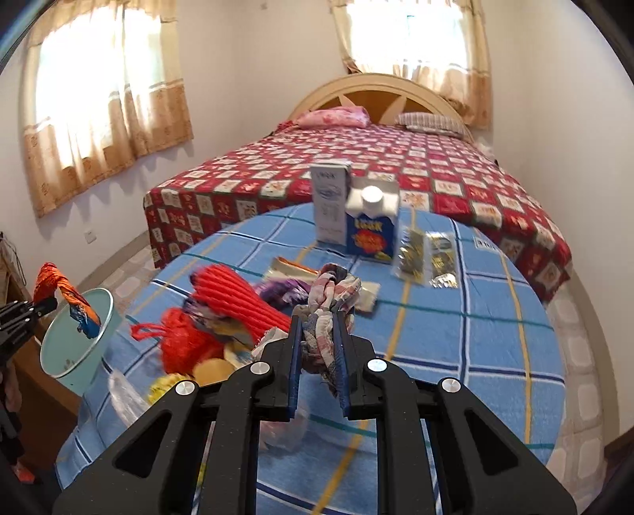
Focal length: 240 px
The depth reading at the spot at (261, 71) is 216.7 cm.
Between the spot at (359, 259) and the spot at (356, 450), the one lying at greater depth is the spot at (359, 259).
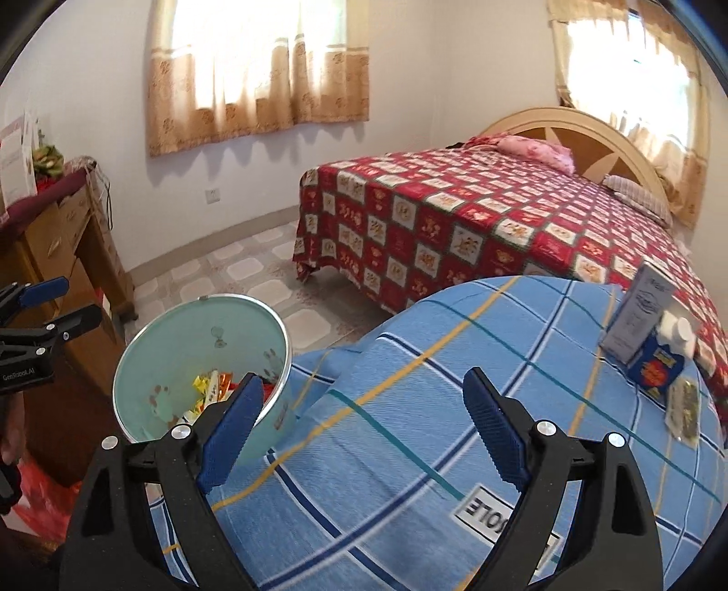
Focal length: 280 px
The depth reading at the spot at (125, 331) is 103.4 cm.
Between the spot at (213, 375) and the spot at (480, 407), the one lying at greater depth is the spot at (213, 375).
